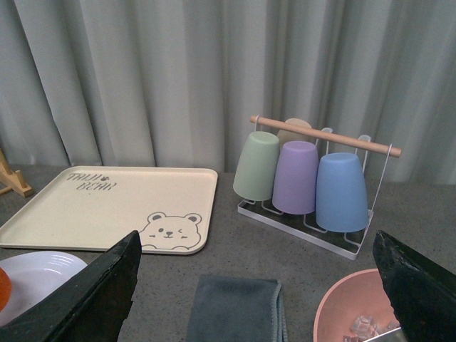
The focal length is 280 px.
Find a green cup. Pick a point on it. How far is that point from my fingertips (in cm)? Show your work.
Where the fingertips would meet: at (250, 238), depth: about 10.0 cm
Green cup: at (255, 171), depth: about 48.0 cm
Forward = object depth - fingertip depth = 48.0 - 10.0 = 38.0 cm
Right of the fingertips: about 3.8 cm
Down from the fingertips: about -2.8 cm
Straight-line distance = sqrt(forward^2 + right^2 + down^2) = sqrt(38.0^2 + 3.8^2 + (-2.8)^2) = 38.3 cm
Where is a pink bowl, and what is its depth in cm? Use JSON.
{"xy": [340, 309], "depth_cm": 30.5}
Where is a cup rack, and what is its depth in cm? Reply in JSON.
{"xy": [345, 245], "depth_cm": 46.7}
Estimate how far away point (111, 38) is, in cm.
55.0
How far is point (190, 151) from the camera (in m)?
0.67
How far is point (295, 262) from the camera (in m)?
0.45
